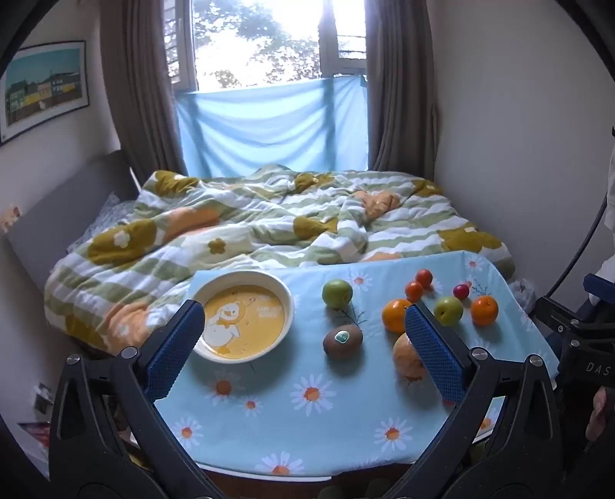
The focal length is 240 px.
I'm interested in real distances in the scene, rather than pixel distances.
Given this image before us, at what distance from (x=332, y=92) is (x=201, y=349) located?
1.55 m

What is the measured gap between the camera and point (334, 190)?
3.801 ft

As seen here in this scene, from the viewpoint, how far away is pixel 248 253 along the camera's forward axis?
84.0 centimetres

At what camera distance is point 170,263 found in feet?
2.46

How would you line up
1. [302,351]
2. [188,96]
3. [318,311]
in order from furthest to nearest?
[188,96] → [318,311] → [302,351]

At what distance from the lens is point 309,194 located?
120.1 centimetres

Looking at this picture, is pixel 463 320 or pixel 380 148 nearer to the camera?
pixel 463 320

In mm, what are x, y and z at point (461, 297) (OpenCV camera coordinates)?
(303, 121, 377)

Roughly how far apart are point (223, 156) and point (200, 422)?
1608 mm

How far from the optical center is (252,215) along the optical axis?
3.303ft

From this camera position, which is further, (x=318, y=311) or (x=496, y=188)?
(x=496, y=188)

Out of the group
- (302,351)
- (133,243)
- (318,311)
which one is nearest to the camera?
(302,351)

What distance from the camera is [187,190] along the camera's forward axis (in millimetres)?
1004

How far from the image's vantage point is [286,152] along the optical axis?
5.106 feet

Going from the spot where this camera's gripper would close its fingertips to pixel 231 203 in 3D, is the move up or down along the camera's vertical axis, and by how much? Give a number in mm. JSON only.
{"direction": "up", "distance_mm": 175}

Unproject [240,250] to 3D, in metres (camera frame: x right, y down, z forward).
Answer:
(-0.238, 0.054, 0.840)

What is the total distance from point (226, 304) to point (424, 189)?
3.703ft

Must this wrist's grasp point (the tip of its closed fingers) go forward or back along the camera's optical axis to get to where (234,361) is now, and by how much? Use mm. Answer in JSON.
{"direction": "forward", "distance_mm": 162}

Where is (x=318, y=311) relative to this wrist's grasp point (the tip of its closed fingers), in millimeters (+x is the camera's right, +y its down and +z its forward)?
(23, 101, 275)

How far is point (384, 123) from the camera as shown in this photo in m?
1.32

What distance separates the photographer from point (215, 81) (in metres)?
1.27

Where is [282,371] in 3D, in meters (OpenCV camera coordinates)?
(-0.036, 0.205, 0.314)

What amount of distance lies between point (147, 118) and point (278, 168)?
940 millimetres

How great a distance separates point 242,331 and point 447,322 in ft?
1.13

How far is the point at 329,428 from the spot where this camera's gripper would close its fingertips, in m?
0.25

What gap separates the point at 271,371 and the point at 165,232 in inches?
30.71

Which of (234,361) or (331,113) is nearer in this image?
(234,361)
